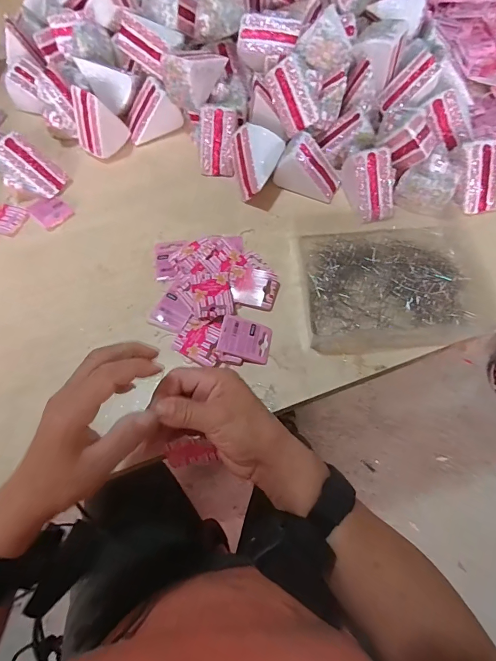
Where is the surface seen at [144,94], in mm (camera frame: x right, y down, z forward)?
(-154, -352, 559)

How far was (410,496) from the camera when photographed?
1.052 m

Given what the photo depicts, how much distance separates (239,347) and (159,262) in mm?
162

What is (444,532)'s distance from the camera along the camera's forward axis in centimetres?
100.0

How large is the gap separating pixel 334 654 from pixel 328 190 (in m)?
0.509

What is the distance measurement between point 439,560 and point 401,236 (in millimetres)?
915

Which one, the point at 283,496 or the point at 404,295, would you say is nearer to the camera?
the point at 283,496

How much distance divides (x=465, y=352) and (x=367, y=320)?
0.955m

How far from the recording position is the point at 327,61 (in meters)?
0.524

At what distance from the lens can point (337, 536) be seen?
0.924ft

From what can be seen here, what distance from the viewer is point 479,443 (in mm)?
1202

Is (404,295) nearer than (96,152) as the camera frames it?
Yes

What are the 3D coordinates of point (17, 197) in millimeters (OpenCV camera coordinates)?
(-329, -190, 535)

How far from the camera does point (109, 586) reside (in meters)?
0.454

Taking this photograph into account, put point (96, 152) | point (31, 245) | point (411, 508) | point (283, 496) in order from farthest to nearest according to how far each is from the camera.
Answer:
point (411, 508) → point (96, 152) → point (31, 245) → point (283, 496)

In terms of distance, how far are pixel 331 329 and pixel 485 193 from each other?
301 millimetres

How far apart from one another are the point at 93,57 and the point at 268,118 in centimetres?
30.1

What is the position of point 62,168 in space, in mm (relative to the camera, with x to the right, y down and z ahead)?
(-273, -239, 553)

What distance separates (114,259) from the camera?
19.76 inches

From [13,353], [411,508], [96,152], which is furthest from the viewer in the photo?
[411,508]

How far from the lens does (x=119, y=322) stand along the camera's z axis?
458 millimetres

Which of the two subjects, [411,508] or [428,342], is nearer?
[428,342]

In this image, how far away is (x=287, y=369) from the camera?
1.420ft
